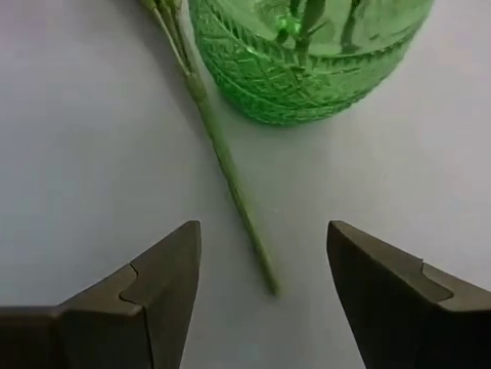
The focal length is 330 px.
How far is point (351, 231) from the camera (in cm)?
9.5
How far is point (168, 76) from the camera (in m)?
0.146
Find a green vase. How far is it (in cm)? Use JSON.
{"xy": [300, 54], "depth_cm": 8.3}
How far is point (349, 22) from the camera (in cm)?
7.4
